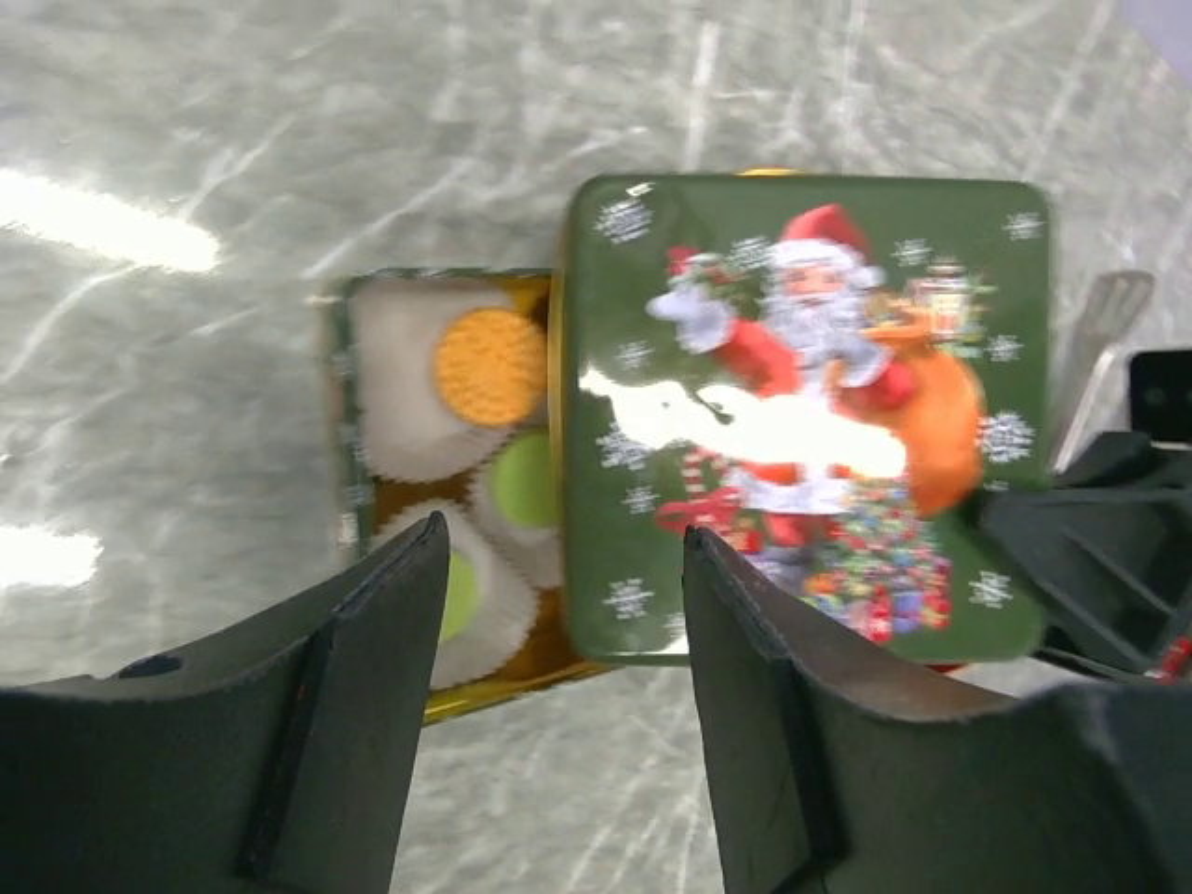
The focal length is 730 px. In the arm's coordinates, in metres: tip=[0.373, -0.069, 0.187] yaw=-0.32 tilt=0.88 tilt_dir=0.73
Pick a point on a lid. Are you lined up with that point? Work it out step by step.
Lid: at (779, 380)
Where the gripper would land if lowered vertically: (375, 446)
Gap right in the image ≈ 0.107 m
Gap up in the image ≈ 0.028 m
Image right, in the arm's axes = (cos(yaw), sin(yaw)) = (cos(-0.32), sin(-0.32)) = (0.949, -0.315)
Image up, in the arm's axes = (-sin(yaw), cos(yaw)) = (0.315, 0.949)
Move = gap right · image right + gap up · image up = 0.107 · (0.949, -0.315) + 0.028 · (0.315, 0.949) = (0.110, -0.007) m
New position = tip + move = (0.373, -0.069) + (0.110, -0.007) = (0.483, -0.076) m
Length of the move = √(0.110² + (-0.007)²) = 0.110 m
Lined up (within 0.02 m)? 0.110 ≥ 0.02, so no
